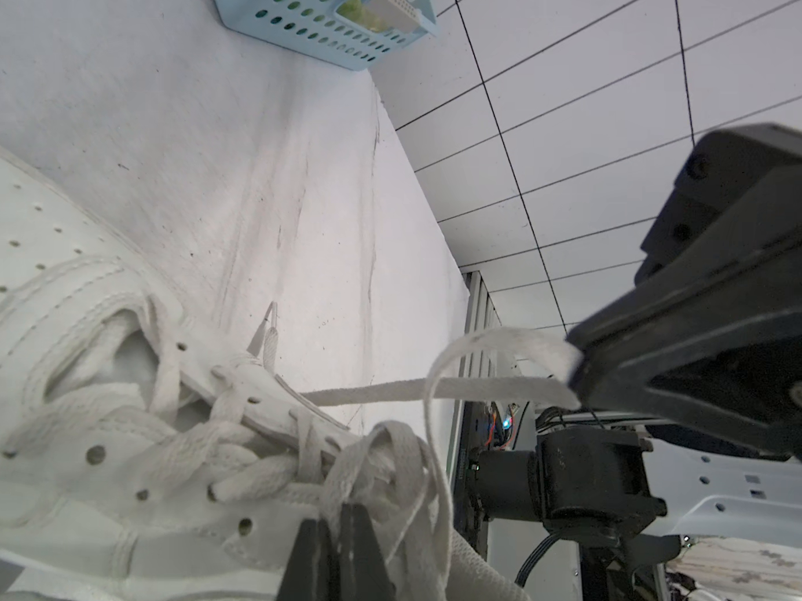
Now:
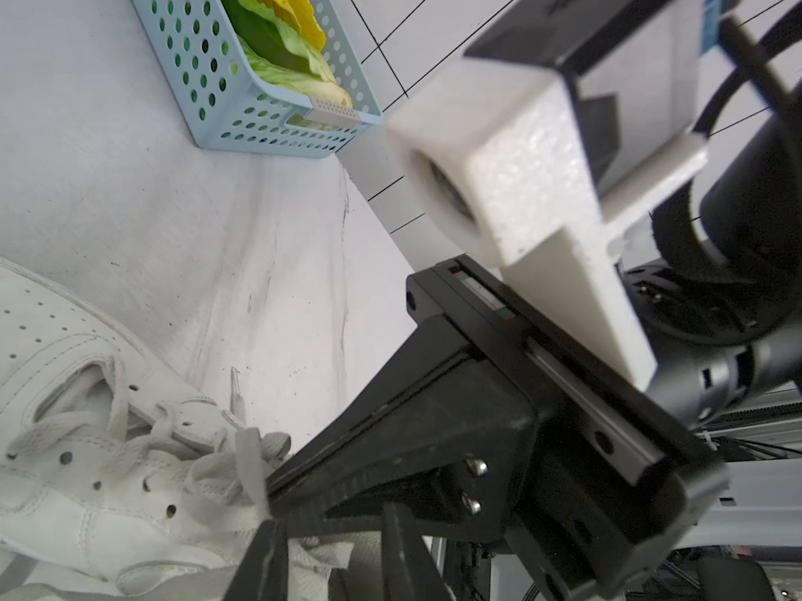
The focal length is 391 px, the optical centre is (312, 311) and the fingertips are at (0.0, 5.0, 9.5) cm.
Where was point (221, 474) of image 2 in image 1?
[312, 476]
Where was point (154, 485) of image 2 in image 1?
[225, 494]
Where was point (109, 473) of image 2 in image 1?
[164, 478]
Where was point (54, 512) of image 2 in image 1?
[75, 530]
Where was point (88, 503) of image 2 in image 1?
[129, 519]
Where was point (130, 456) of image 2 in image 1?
[195, 454]
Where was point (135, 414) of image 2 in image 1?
[187, 386]
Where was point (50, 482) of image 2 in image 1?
[71, 489]
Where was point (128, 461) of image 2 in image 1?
[192, 461]
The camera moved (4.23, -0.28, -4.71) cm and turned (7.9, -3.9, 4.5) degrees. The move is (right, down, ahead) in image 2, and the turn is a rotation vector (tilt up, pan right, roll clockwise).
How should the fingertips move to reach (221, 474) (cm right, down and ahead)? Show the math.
Same point in image 1: (312, 476)
Lens distortion: small
Corrected for the turn = (312, 476) rotated by (-7.9, 3.9, -4.5) degrees = (356, 543)
Disparity in x = 356 - 221 = 135 px
Pixels from centre = 356 - 312 = 44 px
Depth = (focal length × move right - pixels from centre × move ahead) / disparity = (391 × 4.23 - 44 × (-4.71)) / 135 = (1653.93 - (-207.24)) / 135 = 1861.17 / 135 = 13.8 cm
Right of the camera ≈ -3.2 cm
Down from the camera ≈ 5.4 cm
Offset = (right, down, depth) - fingertips = (-3.2, 5.4, 13.8) - (0.0, 5.0, 9.5) = (-3.2, 0.4, 4.3) cm
Would the fingertips close on that exact spot? no
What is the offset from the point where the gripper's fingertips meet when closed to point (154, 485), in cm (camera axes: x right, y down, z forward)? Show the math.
Same point in image 1: (225, 494)
Lens distortion: small
Corrected for the turn = (225, 494) rotated by (-7.9, 3.9, -4.5) degrees = (264, 568)
Disparity in x = 264 - 154 = 110 px
Pixels from centre = 264 - 312 = -48 px
Depth = (focal length × move right - pixels from centre × move ahead) / disparity = (391 × 4.23 - (-48) × (-4.71)) / 110 = (1653.93 - 226.08) / 110 = 1427.85 / 110 = 13.0 cm
Right of the camera ≈ -5.2 cm
Down from the camera ≈ 5.4 cm
Offset = (right, down, depth) - fingertips = (-5.2, 5.4, 13.0) - (0.0, 5.0, 9.5) = (-5.2, 0.4, 3.5) cm
Would the fingertips close on that exact spot? no
